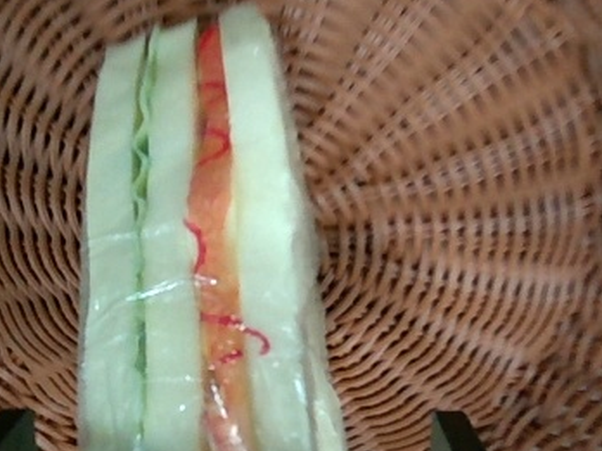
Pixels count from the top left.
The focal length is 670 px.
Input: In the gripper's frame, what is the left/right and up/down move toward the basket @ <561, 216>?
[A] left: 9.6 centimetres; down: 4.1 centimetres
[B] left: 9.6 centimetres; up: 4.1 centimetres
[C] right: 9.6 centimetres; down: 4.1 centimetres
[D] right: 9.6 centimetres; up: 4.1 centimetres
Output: [D] right: 9.6 centimetres; up: 4.1 centimetres
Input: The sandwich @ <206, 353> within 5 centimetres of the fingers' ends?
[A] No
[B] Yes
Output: [B] Yes
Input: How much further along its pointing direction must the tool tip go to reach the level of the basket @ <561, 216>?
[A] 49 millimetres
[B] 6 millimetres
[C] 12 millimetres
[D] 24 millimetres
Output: [A] 49 millimetres
